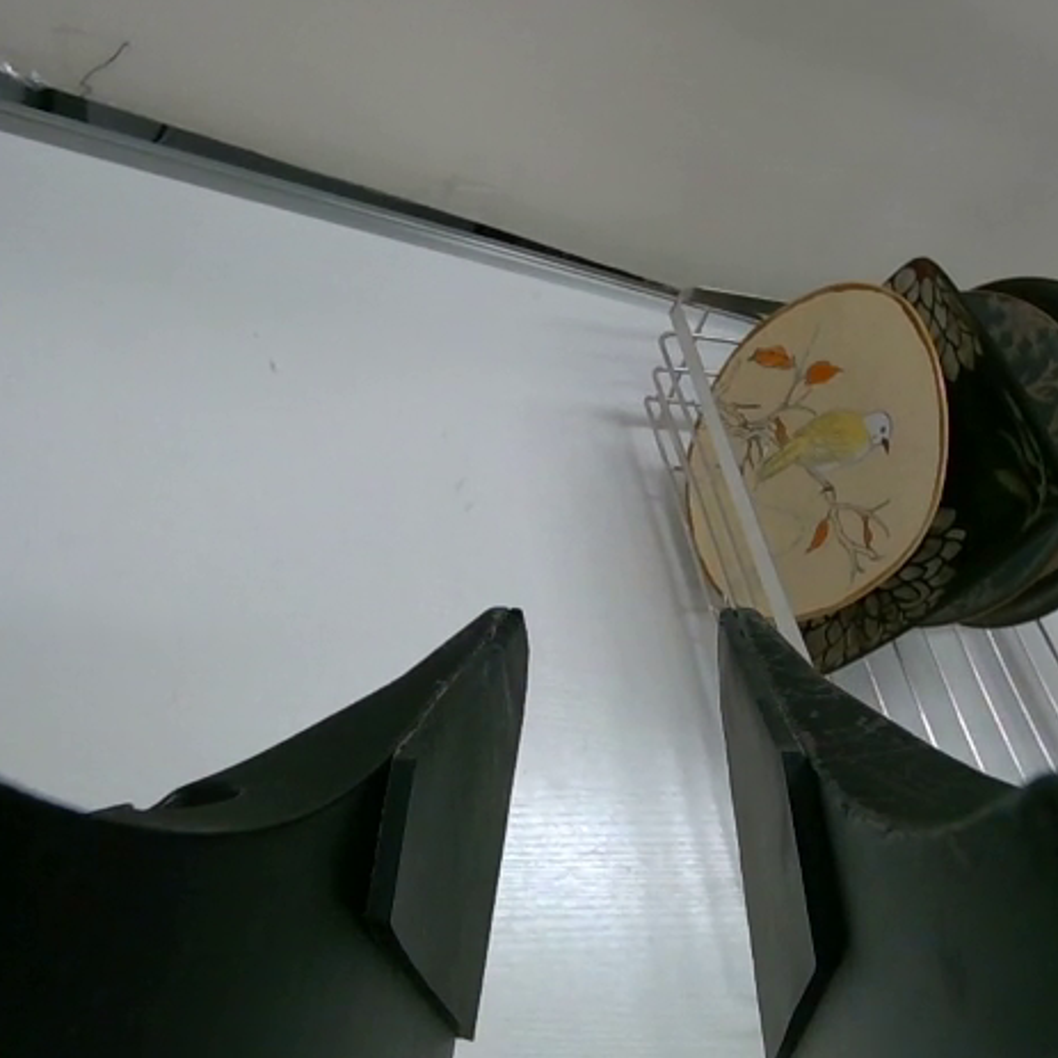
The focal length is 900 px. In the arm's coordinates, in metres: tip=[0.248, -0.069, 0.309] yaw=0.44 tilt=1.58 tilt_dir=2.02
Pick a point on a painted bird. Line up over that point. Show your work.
Painted bird: at (837, 437)
Going straight down, the gripper lands at: (356, 1001)
Gap right in the image ≈ 0.192 m
Gap up in the image ≈ 0.280 m
Image right, in the arm's axes = (cos(yaw), sin(yaw)) = (cos(0.44), sin(0.44)) = (0.905, 0.426)
Image up, in the arm's axes = (-sin(yaw), cos(yaw)) = (-0.426, 0.905)
Move = gap right × image right + gap up × image up = 0.192 × (0.905, 0.426) + 0.280 × (-0.426, 0.905) = (0.054, 0.335) m
Target = tip + move = (0.248, -0.069) + (0.054, 0.335) = (0.302, 0.266) m
Length of the move = √(0.054² + 0.335²) = 0.339 m
Already lined up (within 0.02 m)? 0.339 ≥ 0.02, so no
